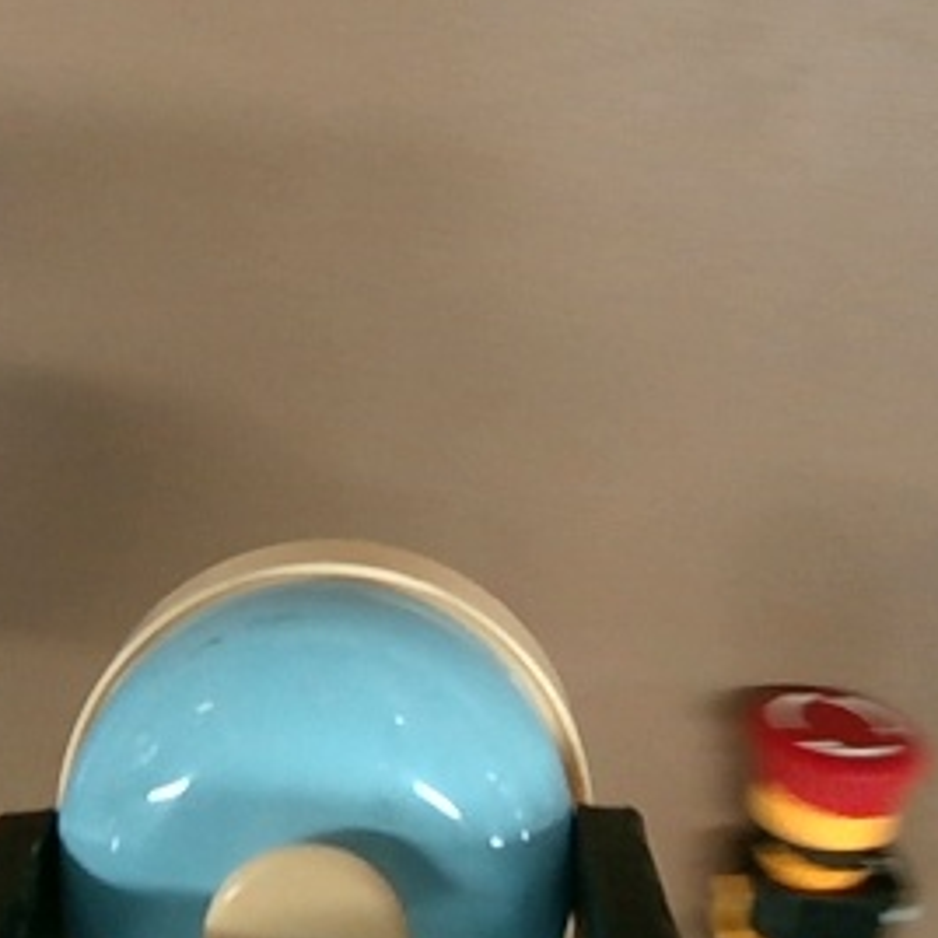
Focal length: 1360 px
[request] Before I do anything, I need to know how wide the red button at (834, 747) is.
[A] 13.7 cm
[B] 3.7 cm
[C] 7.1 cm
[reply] B
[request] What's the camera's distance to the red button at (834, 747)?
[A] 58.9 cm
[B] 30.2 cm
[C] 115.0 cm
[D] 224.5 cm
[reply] B
